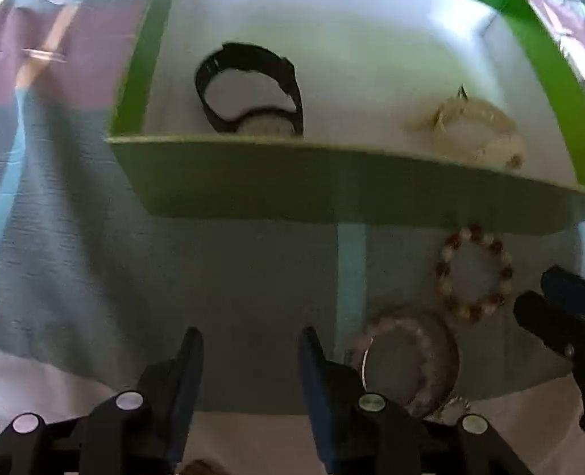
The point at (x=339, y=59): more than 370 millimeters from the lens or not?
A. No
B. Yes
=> A.
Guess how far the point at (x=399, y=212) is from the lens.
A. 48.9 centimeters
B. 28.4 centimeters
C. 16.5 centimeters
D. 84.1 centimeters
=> C.
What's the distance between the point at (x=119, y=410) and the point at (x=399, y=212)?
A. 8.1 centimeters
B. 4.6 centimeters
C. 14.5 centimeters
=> C.
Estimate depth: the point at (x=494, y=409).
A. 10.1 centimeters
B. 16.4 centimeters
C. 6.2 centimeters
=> B.
